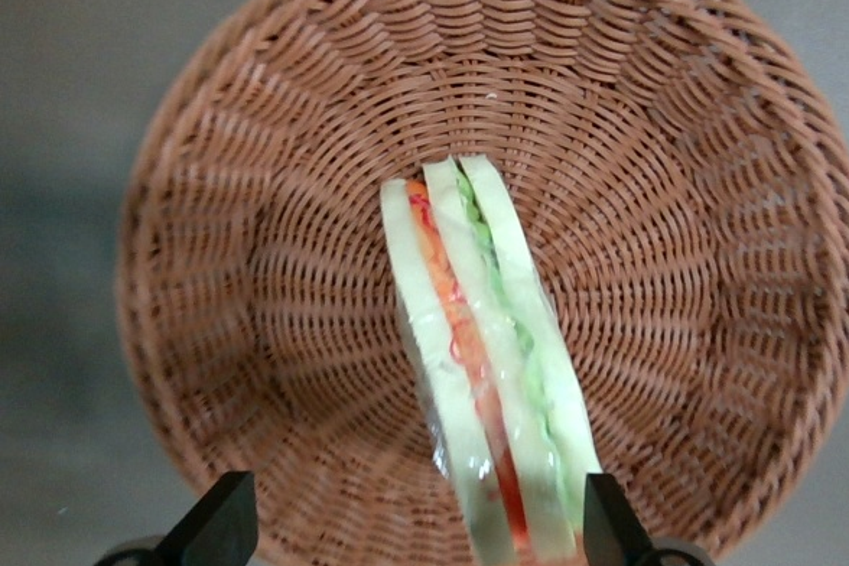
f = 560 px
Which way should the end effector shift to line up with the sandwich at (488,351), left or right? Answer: Right
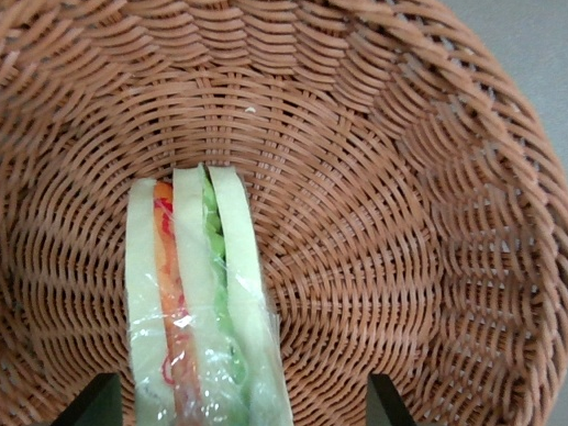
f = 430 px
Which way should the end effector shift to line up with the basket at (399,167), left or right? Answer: Right
